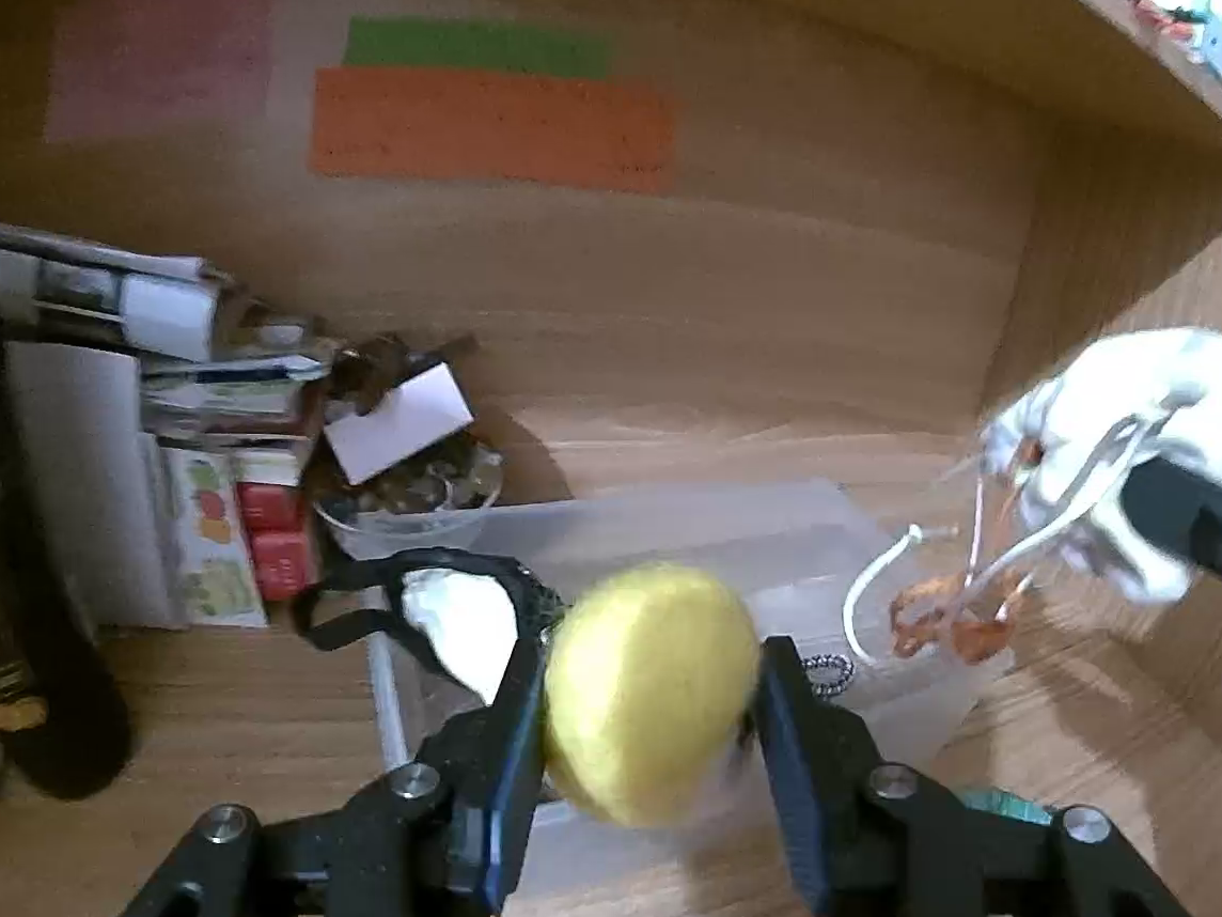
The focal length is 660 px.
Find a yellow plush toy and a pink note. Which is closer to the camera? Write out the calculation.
Yellow plush toy: pixel (654, 657), depth ≈ 9.1 cm
Pink note: pixel (185, 49), depth ≈ 21.5 cm
Compare the depths: 9.1 < 21.5
Closer to the camera: yellow plush toy
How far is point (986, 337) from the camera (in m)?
0.49
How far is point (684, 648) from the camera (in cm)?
9.4
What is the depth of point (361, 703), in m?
0.27
